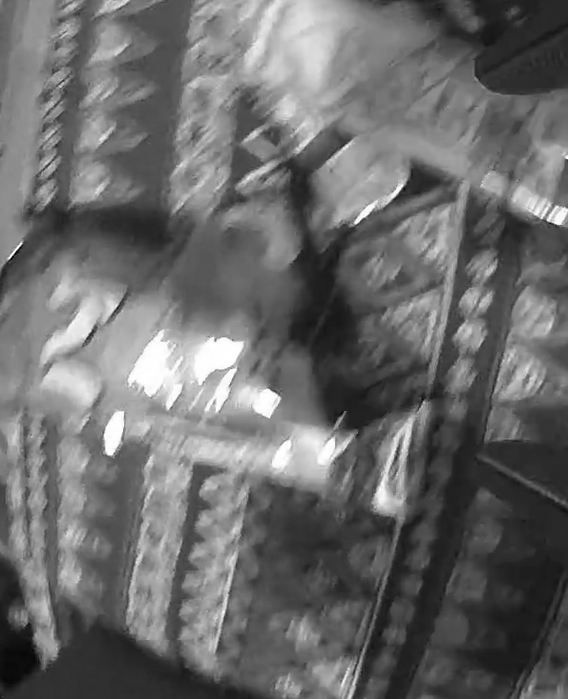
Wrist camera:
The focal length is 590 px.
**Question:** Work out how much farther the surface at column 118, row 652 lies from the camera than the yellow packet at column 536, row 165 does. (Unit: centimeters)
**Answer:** 16.4 centimeters

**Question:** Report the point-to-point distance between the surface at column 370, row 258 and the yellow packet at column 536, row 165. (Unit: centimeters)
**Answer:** 8.9 centimeters

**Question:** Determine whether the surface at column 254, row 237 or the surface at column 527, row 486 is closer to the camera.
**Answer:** the surface at column 527, row 486

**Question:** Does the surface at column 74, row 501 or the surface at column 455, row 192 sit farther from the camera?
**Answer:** the surface at column 74, row 501

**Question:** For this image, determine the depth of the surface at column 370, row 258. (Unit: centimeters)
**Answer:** 23.5 centimeters

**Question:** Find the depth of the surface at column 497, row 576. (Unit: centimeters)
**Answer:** 23.0 centimeters

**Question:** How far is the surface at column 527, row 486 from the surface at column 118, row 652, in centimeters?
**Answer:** 31.9 centimeters

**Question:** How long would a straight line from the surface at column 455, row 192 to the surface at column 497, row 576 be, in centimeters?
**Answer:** 16.3 centimeters

